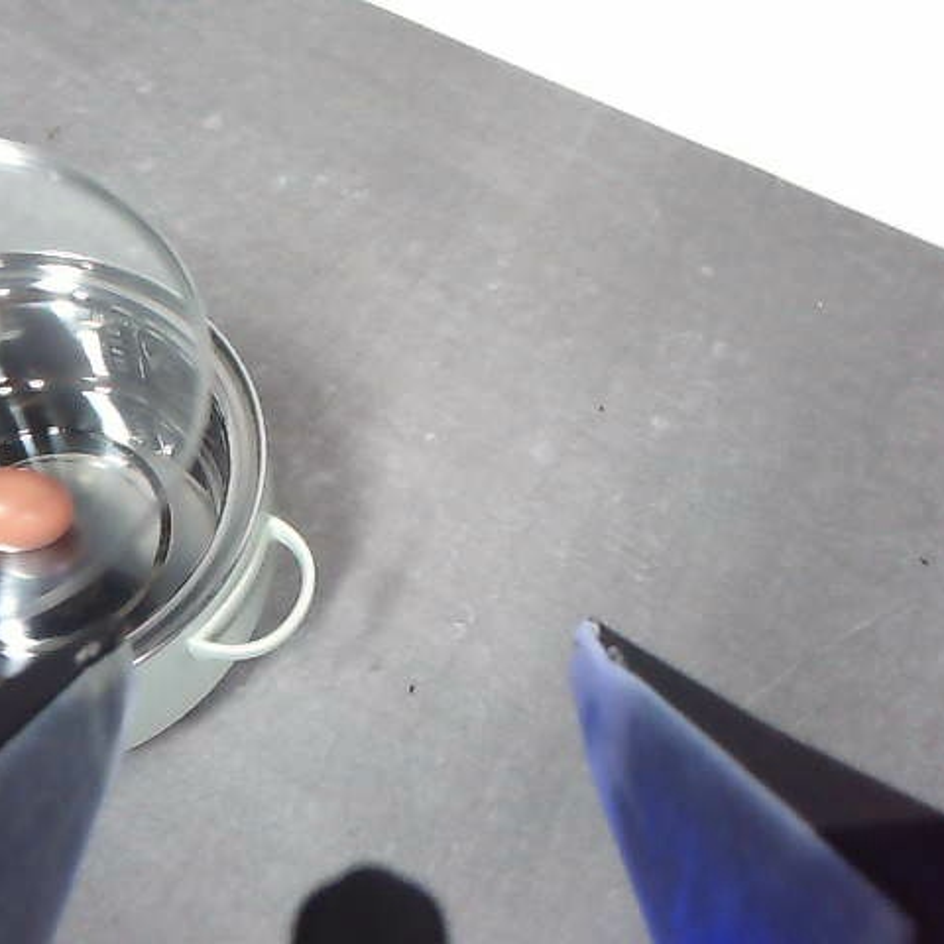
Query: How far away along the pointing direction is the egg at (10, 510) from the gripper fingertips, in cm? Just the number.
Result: 28.6
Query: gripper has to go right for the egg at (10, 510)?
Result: No.
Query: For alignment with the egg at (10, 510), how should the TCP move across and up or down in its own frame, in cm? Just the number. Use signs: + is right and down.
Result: [-16.9, 10.5]
